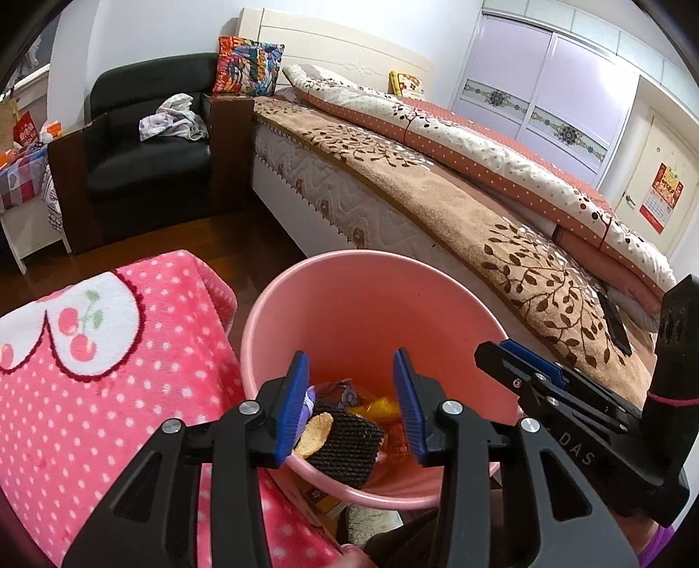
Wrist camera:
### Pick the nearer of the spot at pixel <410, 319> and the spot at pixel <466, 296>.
the spot at pixel <466, 296>

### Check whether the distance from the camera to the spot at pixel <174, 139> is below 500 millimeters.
no

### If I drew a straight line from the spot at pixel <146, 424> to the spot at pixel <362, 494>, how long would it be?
~145 millimeters

